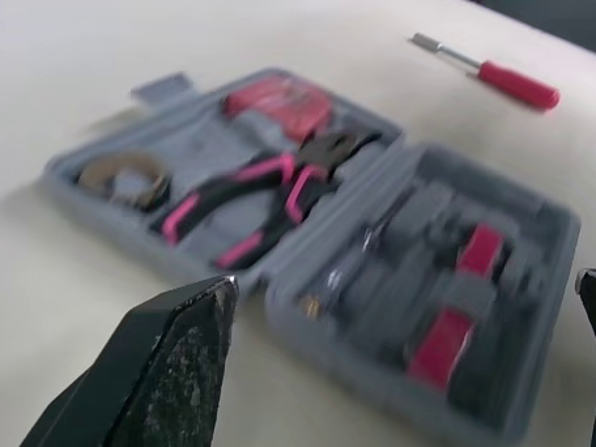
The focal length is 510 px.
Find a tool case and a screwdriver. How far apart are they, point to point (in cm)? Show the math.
Tool case: pixel (426, 251), depth ~ 27.3 cm
Screwdriver: pixel (510, 81), depth ~ 50.1 cm
Offset across the image ~ 19.7 cm
Depth offset = 50.1 - 27.3 = 22.8 cm
Straight-line distance = sqrt(offset across the image**2 + depth offset**2) = sqrt(19.7**2 + 22.8**2) = 30.1 cm
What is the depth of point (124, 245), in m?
0.224
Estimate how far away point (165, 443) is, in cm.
6.6
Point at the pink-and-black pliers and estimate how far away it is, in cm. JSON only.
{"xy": [301, 175], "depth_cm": 28.1}
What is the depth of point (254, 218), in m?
0.251
